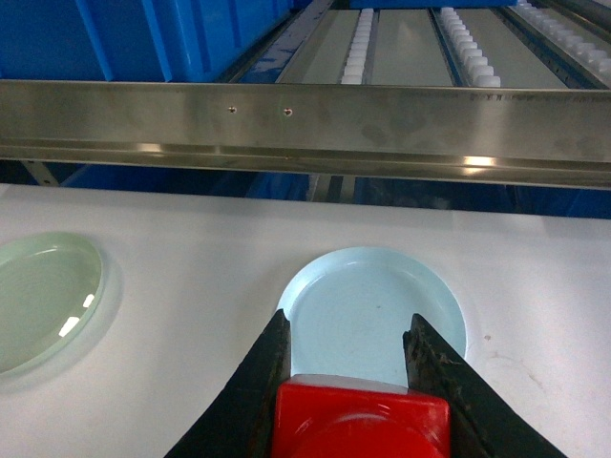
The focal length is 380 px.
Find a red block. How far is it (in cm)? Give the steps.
Pixel: (338, 417)
Edge pixels: (276, 416), (449, 416)
Span in pixels = 449 - 276 = 173 px
Physical span ~ 3.3 cm
Distance from the camera = focal length * physical span / span in pixels = 380 * 3.3 / 173 = 7.2 cm
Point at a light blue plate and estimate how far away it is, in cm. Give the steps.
Pixel: (350, 302)
Edge pixels: (278, 305), (463, 324)
Span in pixels = sqrt((463 - 278)**2 + (324 - 305)**2) = 186 px
Physical span ~ 18.5 cm
Distance from the camera = focal length * physical span / span in pixels = 380 * 18.5 / 186 = 37.8 cm
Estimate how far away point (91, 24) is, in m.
0.35
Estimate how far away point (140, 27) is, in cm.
34.0
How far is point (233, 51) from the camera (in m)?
0.44
